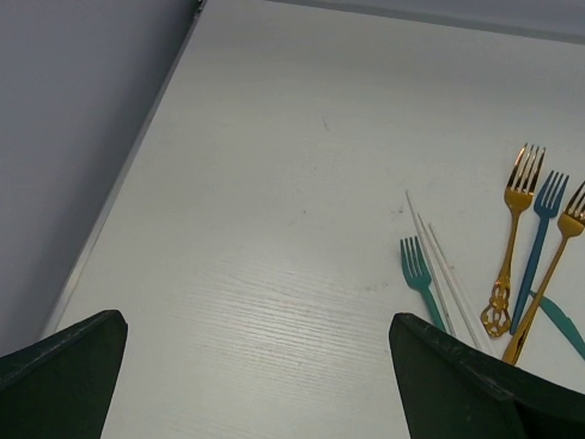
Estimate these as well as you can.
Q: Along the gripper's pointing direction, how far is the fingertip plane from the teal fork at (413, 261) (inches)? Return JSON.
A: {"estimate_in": 8.0}
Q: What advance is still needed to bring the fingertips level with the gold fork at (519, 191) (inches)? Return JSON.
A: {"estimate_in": 10.7}
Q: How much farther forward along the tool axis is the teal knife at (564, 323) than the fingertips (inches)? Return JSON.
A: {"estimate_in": 5.5}
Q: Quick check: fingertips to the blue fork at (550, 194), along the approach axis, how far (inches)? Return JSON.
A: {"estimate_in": 10.6}
